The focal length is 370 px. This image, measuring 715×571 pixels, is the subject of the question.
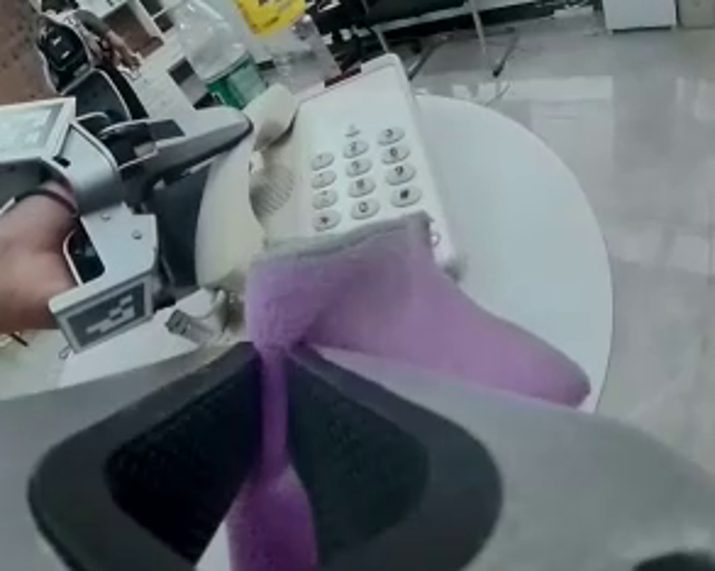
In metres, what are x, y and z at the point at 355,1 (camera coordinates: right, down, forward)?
(0.050, -1.369, 1.457)

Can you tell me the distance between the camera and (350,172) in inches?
10.36

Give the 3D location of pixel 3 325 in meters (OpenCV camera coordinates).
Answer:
(-0.174, 0.035, 0.140)

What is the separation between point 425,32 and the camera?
1.907m

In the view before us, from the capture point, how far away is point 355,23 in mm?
1627

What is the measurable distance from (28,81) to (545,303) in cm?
350.6

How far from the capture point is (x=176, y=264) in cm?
22.1

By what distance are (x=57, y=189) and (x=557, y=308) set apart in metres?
0.279

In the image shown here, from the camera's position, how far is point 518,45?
149.0cm

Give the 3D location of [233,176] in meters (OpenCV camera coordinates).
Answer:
(-0.079, -0.068, 0.220)

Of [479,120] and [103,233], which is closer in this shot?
[103,233]

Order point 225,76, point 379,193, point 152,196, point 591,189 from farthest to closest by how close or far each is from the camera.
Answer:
point 591,189 > point 225,76 > point 379,193 > point 152,196

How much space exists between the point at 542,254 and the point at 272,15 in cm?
30.1

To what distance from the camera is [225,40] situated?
30.4cm

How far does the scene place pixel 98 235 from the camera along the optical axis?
16.1cm

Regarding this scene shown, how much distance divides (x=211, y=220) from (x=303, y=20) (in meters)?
0.238

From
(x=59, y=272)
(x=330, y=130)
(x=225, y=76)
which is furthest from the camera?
(x=225, y=76)

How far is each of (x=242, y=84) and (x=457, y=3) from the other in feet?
4.120

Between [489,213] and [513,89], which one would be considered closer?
[489,213]

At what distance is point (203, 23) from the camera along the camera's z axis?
284 mm

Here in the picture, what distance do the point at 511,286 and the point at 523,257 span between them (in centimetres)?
2.1

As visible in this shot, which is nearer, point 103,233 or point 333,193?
point 103,233

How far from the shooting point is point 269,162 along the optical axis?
0.989ft
